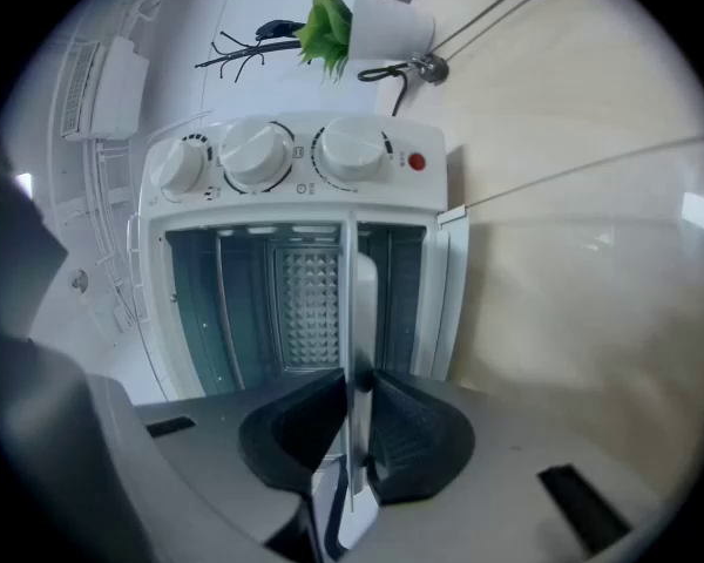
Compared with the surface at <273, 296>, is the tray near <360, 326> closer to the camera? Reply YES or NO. YES
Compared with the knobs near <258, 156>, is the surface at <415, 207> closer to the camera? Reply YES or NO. NO
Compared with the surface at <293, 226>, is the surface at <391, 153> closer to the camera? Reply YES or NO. YES
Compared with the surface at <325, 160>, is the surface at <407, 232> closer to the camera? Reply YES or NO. NO
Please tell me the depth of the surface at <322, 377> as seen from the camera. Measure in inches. 3.4 in
